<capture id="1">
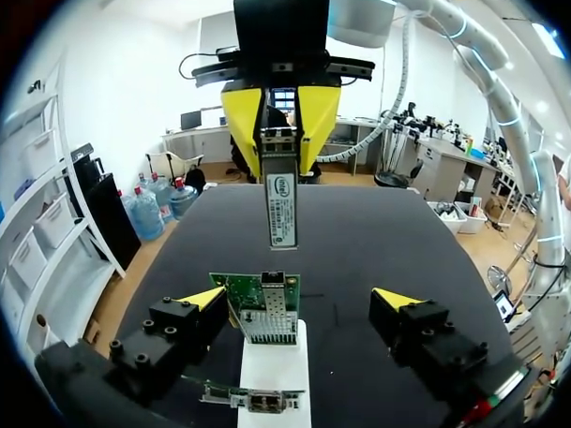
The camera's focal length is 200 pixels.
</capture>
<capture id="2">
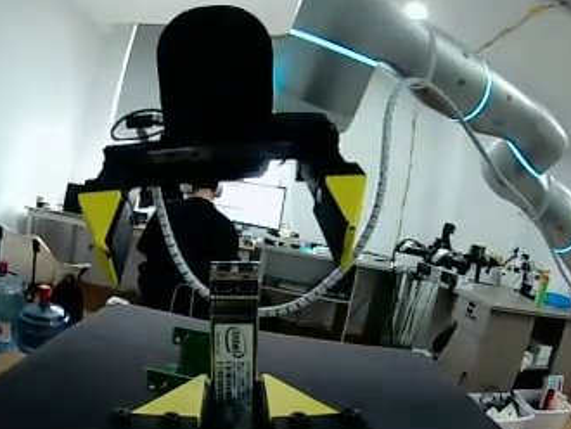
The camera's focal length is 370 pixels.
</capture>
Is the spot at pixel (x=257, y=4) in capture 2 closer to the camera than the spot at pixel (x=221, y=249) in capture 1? no
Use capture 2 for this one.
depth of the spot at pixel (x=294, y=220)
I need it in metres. 3.11 m
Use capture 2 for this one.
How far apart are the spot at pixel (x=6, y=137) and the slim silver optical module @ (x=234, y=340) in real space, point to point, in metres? 2.66 m
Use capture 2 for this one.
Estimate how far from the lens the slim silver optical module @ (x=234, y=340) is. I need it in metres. 0.11 m
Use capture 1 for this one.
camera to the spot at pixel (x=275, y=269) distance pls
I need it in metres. 0.32 m
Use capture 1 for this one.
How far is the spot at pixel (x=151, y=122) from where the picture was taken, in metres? 1.87 m
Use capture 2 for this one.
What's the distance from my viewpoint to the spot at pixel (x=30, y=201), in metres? 2.31 m
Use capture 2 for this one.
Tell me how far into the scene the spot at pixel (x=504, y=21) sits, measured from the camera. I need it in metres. 1.89 m
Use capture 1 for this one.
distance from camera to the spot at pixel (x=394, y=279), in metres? 0.29 m
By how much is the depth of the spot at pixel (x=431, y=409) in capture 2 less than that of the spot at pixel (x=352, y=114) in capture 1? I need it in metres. 1.92 m
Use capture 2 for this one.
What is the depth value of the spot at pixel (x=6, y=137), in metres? 1.91 m
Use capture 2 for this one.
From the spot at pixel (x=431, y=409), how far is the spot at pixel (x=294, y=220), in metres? 2.66 m
